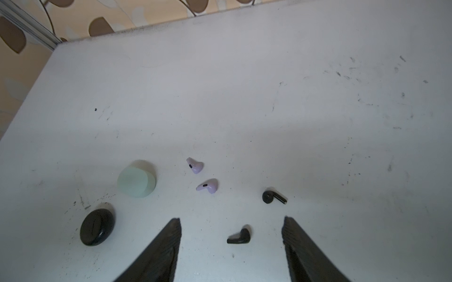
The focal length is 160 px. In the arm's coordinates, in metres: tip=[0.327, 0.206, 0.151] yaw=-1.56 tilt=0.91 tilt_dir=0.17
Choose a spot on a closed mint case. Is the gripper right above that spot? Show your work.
Closed mint case: at (136, 178)
Going straight down, the gripper lands at: (250, 219)
Gap right in the picture ≈ -0.176 m
Gap up in the picture ≈ 0.055 m
Picture right, in the arm's axes = (cos(yaw), sin(yaw)) = (cos(-1.56), sin(-1.56)) = (0.011, -1.000)
Picture up, in the arm's axes = (-sin(yaw), cos(yaw)) = (1.000, 0.011)
Move = gap right × picture right + gap up × picture up = -0.176 × (0.011, -1.000) + 0.055 × (1.000, 0.011) = (0.053, 0.177) m
New position = tip + move = (0.327, 0.206) + (0.053, 0.177) = (0.380, 0.383) m
Distance to move = √(0.053² + 0.177²) = 0.185 m
Lined up (within 0.02 m)? 0.185 ≥ 0.02, so no
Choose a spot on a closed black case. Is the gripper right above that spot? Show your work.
Closed black case: at (97, 226)
Going straight down, the gripper lands at: (250, 219)
Gap right in the picture ≈ -0.233 m
Gap up in the picture ≈ -0.009 m
Picture right, in the arm's axes = (cos(yaw), sin(yaw)) = (cos(-1.56), sin(-1.56)) = (0.011, -1.000)
Picture up, in the arm's axes = (-sin(yaw), cos(yaw)) = (1.000, 0.011)
Move = gap right × picture right + gap up × picture up = -0.233 × (0.011, -1.000) + (-0.009) × (1.000, 0.011) = (-0.012, 0.233) m
New position = tip + move = (0.327, 0.206) + (-0.012, 0.233) = (0.315, 0.439) m
Distance to move = √((-0.012)² + 0.233²) = 0.233 m
Lined up (within 0.02 m)? 0.233 ≥ 0.02, so no
